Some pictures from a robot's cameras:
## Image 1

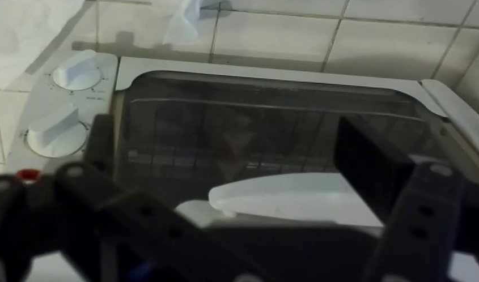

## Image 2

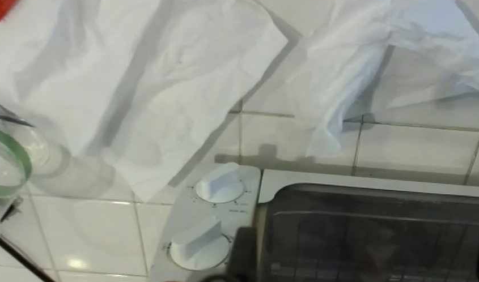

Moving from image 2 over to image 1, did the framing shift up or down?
Down.
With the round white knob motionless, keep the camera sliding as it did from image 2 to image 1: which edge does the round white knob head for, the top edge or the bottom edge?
The top edge.
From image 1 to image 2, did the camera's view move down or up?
Up.
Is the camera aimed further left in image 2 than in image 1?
Yes.
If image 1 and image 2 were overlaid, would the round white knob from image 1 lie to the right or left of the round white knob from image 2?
Left.
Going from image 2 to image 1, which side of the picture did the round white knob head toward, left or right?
Left.
